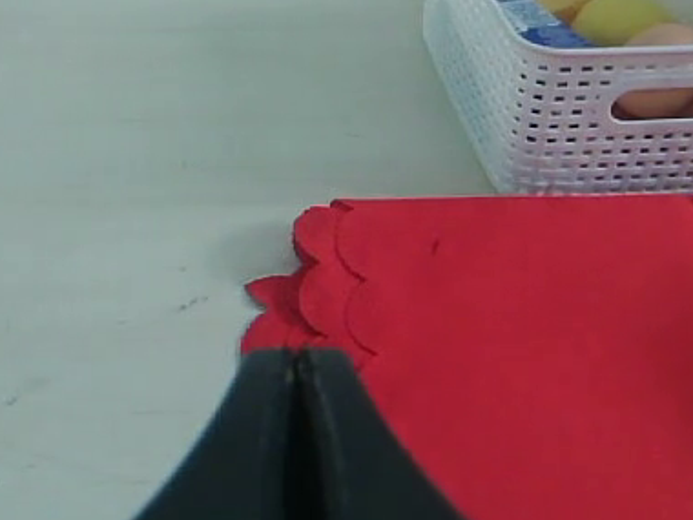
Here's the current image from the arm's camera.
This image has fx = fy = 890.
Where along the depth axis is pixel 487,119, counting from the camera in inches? 17.4 inches.
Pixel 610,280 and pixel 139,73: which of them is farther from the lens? Pixel 139,73.
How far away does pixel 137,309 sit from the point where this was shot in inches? 14.7 inches.
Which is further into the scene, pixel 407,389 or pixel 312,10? Pixel 312,10.
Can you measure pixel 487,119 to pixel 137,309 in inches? 7.6 inches.
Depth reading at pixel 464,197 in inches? 16.1 inches.
